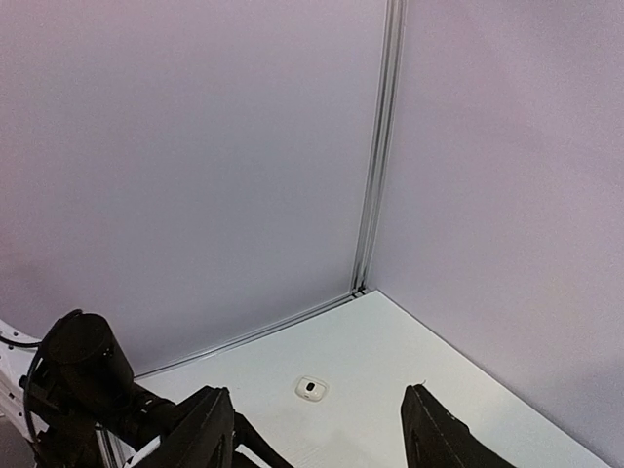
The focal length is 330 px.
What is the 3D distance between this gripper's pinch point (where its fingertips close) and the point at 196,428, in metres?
0.04

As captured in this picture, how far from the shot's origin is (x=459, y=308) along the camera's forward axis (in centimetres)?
67.9

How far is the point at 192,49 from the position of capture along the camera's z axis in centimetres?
44.2

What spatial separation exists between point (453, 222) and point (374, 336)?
312 millimetres

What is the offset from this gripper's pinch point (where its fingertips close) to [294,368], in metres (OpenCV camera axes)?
(-0.039, 0.222, 0.549)

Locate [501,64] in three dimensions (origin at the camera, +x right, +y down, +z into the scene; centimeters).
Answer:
(33.6, -30.1, 47.5)

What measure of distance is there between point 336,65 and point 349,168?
23.5 centimetres

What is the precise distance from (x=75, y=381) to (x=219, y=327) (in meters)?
0.53

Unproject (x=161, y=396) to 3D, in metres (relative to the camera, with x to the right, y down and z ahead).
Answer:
(-0.291, 0.312, 0.539)

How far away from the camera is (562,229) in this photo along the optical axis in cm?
45.9

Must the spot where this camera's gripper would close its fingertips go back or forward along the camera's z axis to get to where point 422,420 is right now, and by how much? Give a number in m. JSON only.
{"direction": "back", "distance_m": 0.019}

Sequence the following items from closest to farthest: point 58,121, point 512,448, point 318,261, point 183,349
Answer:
1. point 58,121
2. point 512,448
3. point 183,349
4. point 318,261

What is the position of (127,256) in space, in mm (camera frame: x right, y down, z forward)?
(-325, 41, 519)

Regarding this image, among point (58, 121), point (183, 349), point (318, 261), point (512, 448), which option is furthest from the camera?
point (318, 261)

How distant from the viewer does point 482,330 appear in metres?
0.64

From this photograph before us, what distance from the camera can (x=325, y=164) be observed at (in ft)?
2.30

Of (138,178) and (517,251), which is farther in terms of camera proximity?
(517,251)

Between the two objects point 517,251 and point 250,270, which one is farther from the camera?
point 250,270

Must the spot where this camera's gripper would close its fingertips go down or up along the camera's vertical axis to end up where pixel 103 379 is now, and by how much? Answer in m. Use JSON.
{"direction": "down", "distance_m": 0.061}

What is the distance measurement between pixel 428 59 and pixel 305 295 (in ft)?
2.06

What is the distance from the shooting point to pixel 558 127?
425 millimetres

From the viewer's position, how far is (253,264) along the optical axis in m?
0.70

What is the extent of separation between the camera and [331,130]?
26.48 inches

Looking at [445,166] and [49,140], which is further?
[445,166]

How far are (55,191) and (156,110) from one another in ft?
0.67

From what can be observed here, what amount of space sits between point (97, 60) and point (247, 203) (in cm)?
37.3

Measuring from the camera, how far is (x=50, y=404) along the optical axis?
0.22 metres
